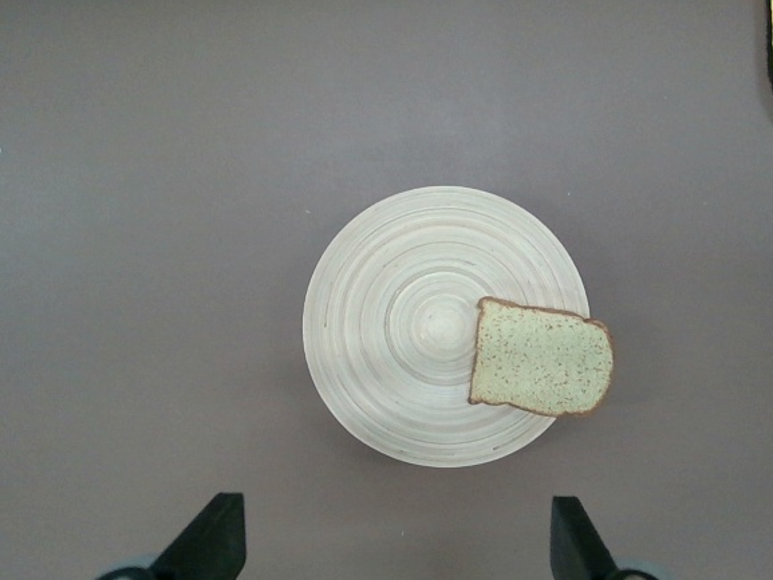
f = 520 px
> How far do the fingertips need to slide left or right to match up with the bread at (x=543, y=360)? I need it in centimetres.
12.2 to the right
> How far do you have to raise or lower the gripper, in its own frame, to point straight at the plate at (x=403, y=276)? I need it in centimetres.
6.3 up
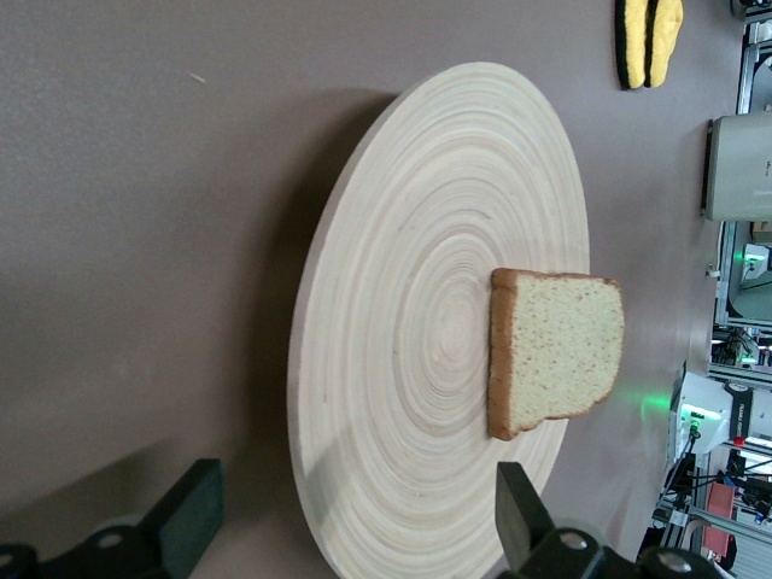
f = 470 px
> How far do the fingertips need to slide left or right to match up with the bread at (x=556, y=325)? I need it in centimetres.
13.0 to the right
> How far do you have to raise or lower the gripper, in its own frame, to point straight at the bread at (x=556, y=325)? I need it in centimetres.
2.5 up
